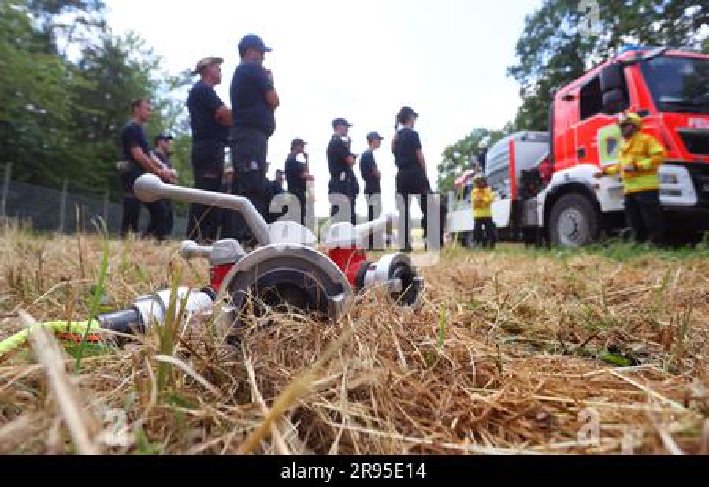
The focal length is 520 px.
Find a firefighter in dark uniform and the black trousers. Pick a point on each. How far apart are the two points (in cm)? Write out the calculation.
Firefighter in dark uniform: pixel (252, 128), depth ≈ 455.1 cm
Black trousers: pixel (249, 175), depth ≈ 450.7 cm
Difference across the image ≈ 42.3 cm
Depth difference = 455.1 − 450.7 = 4.4 cm
Straight-line distance = √(difference across the image² + depth difference²) = √(42.3² + 4.4²) = 42.5 cm
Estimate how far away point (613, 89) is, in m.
5.550
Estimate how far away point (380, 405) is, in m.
1.552
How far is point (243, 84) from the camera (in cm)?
453.9
